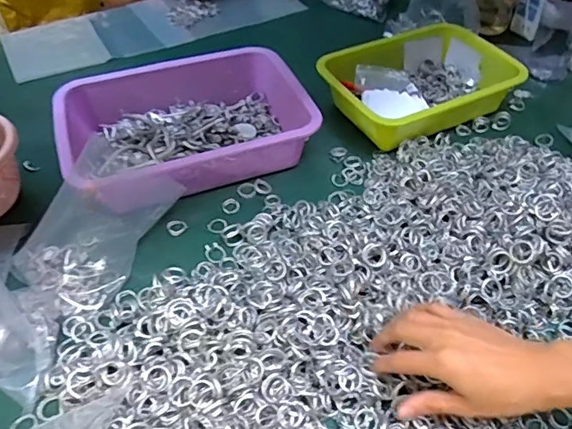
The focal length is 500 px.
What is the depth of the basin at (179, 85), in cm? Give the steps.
Opposite edges: (57, 157), (316, 105)
Real span: about 35.0 cm
Apparent span = sqrt((316 - 57)^2 + (157 - 105)^2) = 264 px
Distance from the camera = focal length * real span / apparent span = 500 * 35.0 / 264 = 66.3 cm
